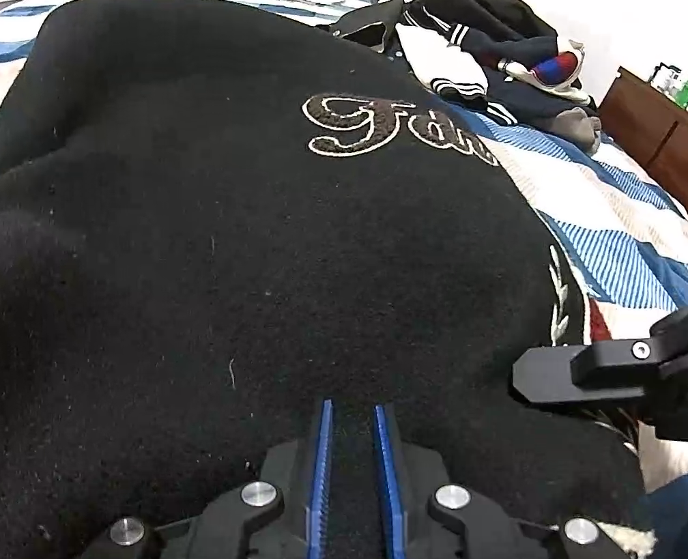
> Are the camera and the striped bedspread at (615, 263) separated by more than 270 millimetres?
yes
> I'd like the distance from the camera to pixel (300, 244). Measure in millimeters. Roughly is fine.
146 millimetres
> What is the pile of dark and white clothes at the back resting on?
The pile of clothes is on the bed's blue, white and beige cover.
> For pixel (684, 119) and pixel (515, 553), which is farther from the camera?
pixel (684, 119)
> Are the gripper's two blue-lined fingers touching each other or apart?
Slightly apart
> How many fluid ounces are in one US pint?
16 fluid ounces
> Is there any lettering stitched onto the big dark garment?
Yes, there is.
